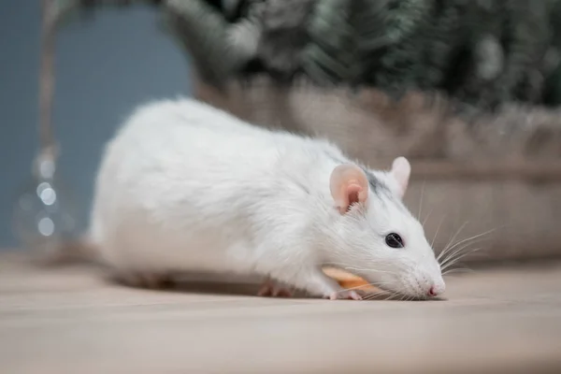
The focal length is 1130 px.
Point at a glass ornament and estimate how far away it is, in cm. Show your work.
Position in the image: (45, 211)
Opposite edges: (44, 151), (47, 259)
Apparent size = √((47 - 44)² + (259 - 151)²) = 108 px
Real size ≈ 7.5 cm
Distance from the camera = focal length · real size / apparent size = 1130 · 7.5 / 108 = 78.5 cm
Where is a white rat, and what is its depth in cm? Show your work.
Position in the image: (252, 206)
Opposite edges: (98, 175), (429, 245)
Apparent size = √((429 - 98)² + (245 - 175)²) = 338 px
Real size ≈ 17.0 cm
Distance from the camera = focal length · real size / apparent size = 1130 · 17.0 / 338 = 56.8 cm
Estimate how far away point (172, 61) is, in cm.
90.8
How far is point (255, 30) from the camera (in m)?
0.65
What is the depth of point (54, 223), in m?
0.79
